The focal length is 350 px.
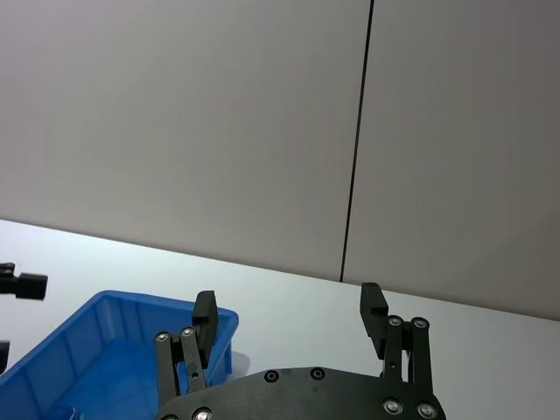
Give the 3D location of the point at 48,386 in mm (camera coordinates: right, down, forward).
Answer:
(-229, 176, 341)

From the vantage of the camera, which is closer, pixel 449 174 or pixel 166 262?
pixel 449 174

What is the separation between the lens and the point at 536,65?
395mm

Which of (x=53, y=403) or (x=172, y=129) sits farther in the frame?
(x=172, y=129)

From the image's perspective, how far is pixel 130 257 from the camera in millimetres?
616

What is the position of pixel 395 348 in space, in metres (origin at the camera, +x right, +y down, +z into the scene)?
(0.048, 0.056, 0.140)

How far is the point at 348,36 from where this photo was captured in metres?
0.44

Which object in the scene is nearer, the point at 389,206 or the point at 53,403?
the point at 53,403

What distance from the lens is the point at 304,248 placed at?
0.57m

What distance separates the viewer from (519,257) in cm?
48.0

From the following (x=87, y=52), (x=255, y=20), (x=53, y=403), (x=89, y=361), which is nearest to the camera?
(x=53, y=403)

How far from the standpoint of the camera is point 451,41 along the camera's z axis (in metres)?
0.41

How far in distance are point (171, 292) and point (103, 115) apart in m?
0.32

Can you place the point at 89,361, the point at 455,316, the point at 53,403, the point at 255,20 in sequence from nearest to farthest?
the point at 53,403, the point at 89,361, the point at 255,20, the point at 455,316

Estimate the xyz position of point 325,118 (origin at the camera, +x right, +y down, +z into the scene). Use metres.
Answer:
(0.067, -0.129, 0.482)

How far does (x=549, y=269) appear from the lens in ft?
1.56

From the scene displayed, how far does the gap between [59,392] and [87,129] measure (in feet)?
1.38

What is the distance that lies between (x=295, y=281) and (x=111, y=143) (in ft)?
1.29

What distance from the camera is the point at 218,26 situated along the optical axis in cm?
47.4

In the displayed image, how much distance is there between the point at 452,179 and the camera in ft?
1.53

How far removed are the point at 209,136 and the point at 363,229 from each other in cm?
27.9

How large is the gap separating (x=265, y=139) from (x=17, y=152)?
0.50 metres

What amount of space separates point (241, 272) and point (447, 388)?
1.098ft
